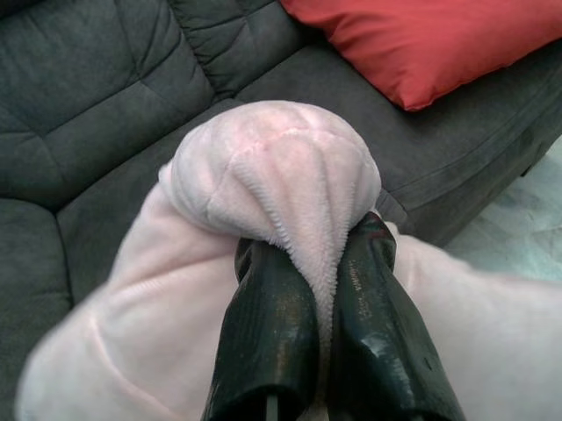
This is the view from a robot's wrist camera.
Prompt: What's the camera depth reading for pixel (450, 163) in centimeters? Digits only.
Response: 59.3

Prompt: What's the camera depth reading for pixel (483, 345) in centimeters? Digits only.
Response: 13.3

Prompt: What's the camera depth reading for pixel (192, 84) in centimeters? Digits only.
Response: 80.8

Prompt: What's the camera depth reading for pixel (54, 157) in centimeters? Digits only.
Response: 68.7

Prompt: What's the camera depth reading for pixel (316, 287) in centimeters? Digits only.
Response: 6.3

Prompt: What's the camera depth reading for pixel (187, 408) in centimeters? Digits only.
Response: 11.2

